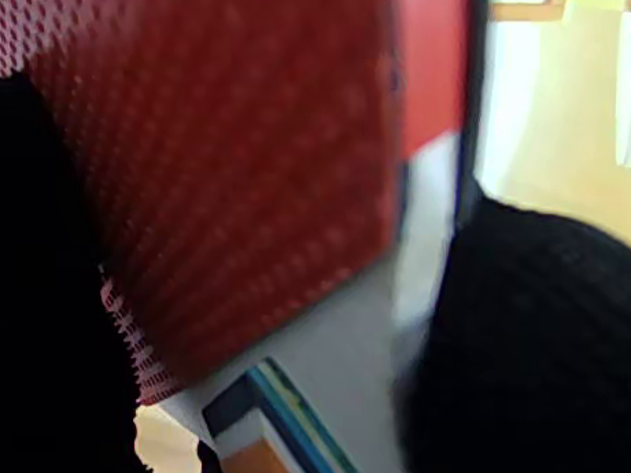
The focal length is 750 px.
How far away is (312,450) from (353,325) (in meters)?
0.02

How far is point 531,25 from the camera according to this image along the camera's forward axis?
0.56m

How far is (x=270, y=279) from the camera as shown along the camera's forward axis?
77mm

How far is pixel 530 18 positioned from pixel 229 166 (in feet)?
1.73

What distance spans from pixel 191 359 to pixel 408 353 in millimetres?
32

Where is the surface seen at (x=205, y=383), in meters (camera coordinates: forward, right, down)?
(0.093, -0.014, 0.018)

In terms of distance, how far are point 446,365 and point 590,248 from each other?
0.01 meters

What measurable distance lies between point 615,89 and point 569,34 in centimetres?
4.6

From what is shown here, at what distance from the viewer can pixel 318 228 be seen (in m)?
0.07

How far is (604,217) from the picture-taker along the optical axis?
53.4 cm

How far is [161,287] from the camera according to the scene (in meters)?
0.09

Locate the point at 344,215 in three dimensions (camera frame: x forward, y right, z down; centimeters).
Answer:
(6.7, 0.2, -0.2)

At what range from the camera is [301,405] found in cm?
8.2

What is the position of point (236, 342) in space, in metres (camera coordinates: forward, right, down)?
(0.085, -0.009, 0.012)

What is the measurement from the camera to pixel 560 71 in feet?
1.82

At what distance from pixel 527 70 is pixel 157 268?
499mm

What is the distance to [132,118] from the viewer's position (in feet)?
0.27

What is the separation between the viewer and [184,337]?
93 mm
